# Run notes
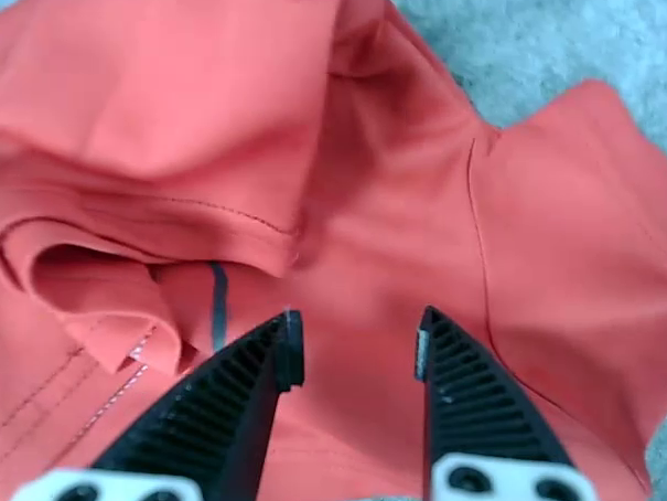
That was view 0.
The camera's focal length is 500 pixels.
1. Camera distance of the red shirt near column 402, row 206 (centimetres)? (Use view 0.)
Around 18 cm
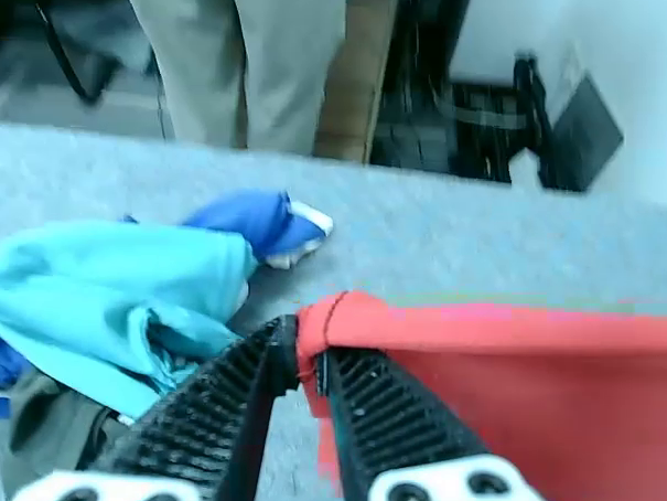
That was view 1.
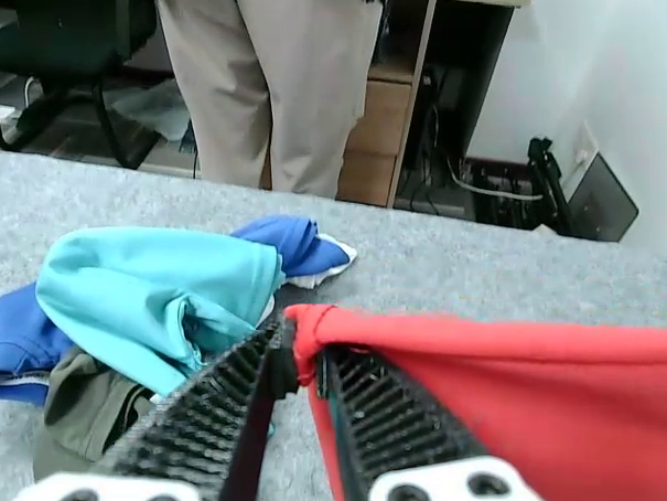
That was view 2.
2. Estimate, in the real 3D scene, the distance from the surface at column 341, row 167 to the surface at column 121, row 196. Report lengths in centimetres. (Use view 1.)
Around 25 cm
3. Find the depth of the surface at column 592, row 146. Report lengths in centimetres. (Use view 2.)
Around 114 cm
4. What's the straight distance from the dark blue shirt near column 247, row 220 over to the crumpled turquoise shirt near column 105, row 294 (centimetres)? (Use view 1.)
Around 14 cm
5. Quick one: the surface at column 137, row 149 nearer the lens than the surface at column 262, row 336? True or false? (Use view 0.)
False
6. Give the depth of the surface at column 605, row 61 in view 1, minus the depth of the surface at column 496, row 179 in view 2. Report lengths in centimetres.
-55 cm
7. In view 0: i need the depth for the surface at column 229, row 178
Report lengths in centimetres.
Around 16 cm
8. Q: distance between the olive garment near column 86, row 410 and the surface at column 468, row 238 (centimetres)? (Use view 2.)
Around 41 cm
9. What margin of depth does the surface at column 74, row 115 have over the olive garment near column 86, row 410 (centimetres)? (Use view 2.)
Around 148 cm
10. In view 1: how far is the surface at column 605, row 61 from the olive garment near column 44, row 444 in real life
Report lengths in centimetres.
Around 106 cm
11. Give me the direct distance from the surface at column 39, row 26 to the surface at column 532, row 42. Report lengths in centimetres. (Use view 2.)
Around 138 cm
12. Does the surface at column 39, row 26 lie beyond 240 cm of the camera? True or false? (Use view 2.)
False
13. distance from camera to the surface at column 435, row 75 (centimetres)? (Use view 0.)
Around 16 cm
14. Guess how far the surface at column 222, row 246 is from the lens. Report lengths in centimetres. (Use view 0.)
Around 17 cm
